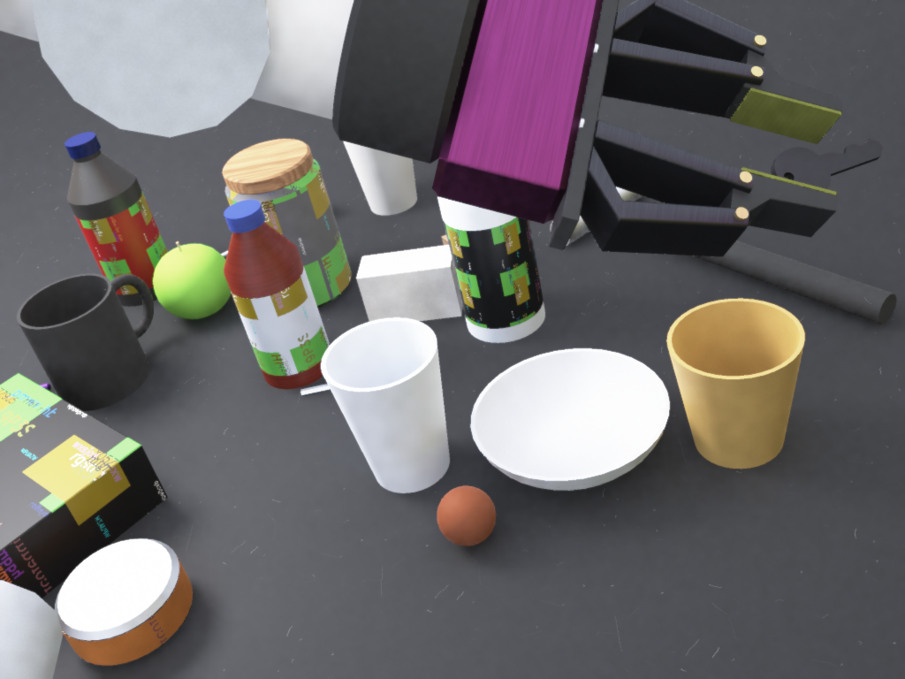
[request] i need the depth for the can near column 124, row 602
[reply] around 65.5 cm
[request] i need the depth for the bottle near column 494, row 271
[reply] around 81.9 cm
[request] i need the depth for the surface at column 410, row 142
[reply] around 35.6 cm
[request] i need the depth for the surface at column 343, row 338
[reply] around 72.1 cm
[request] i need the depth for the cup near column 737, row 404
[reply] around 64.5 cm
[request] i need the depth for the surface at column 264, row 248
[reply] around 80.2 cm
